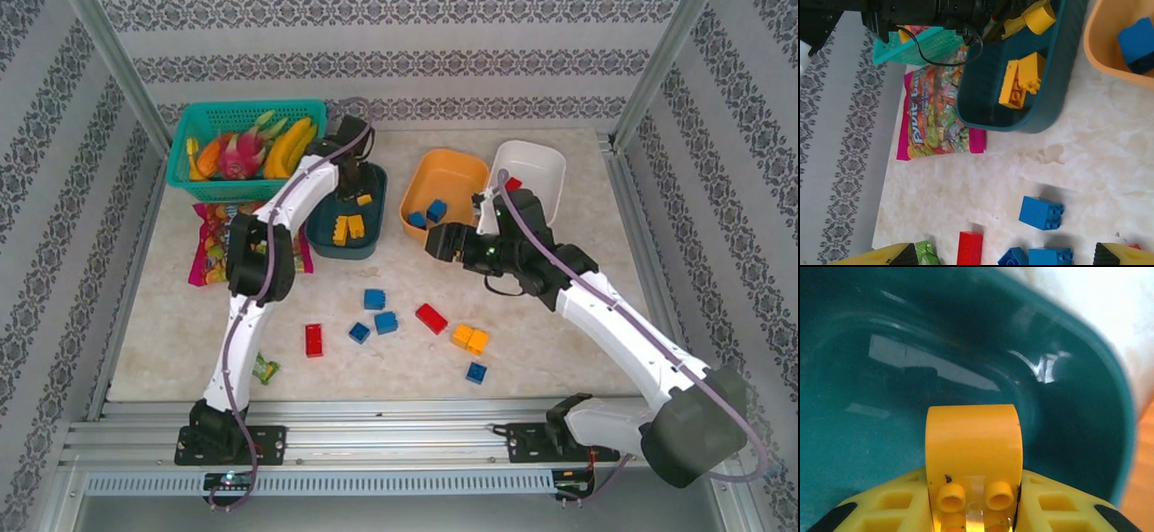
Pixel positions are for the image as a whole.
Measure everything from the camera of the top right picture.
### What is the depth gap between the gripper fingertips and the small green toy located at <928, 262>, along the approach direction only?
roughly 0.26 m

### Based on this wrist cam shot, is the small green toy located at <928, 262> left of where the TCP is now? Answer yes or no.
yes

